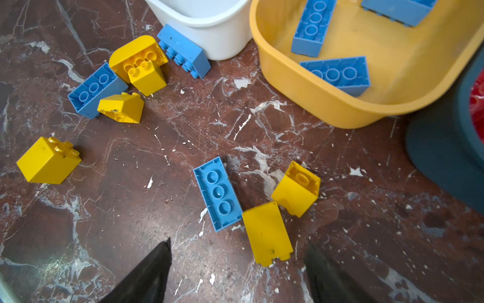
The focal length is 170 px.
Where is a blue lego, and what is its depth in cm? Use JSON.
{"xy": [219, 196], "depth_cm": 17.9}
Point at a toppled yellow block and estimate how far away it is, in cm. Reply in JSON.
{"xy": [121, 107], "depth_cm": 19.2}
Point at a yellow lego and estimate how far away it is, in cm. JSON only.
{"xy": [51, 159], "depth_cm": 19.1}
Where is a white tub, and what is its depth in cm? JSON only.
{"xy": [212, 22], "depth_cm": 15.7}
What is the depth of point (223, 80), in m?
0.218
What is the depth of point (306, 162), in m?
0.182
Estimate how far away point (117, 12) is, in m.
0.272
